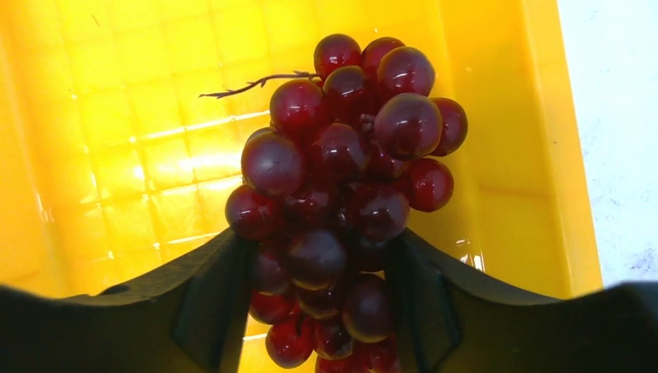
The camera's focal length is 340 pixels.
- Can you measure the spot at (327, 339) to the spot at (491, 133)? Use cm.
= 10
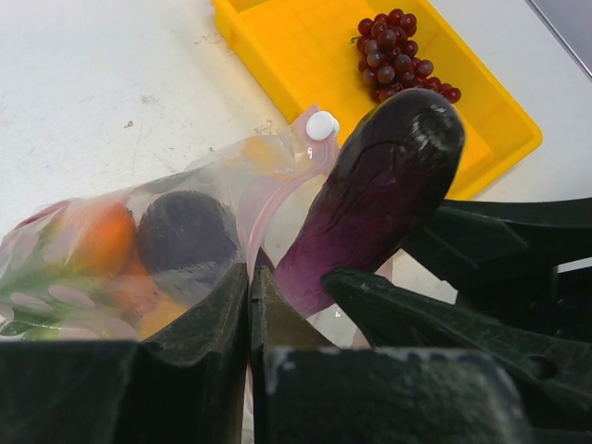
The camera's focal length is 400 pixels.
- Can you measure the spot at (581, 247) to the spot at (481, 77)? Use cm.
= 40
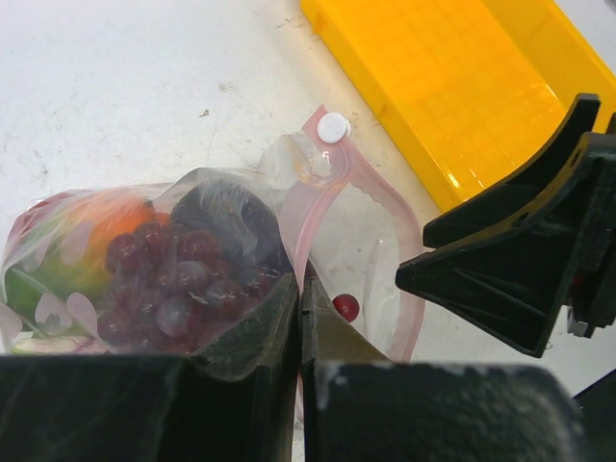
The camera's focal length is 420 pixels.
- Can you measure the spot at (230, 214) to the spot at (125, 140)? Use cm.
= 24
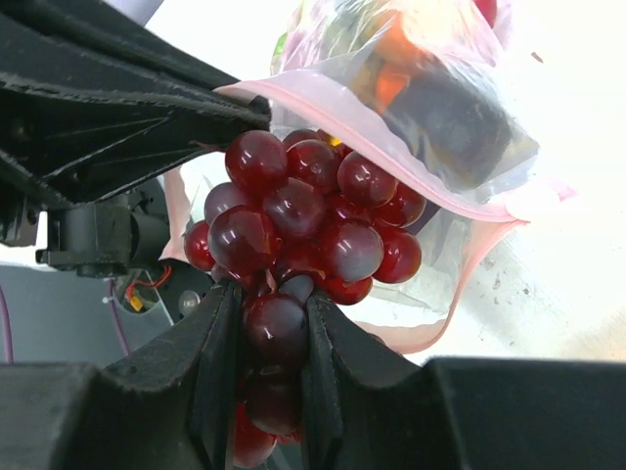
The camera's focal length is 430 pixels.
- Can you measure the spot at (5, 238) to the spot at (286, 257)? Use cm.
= 10
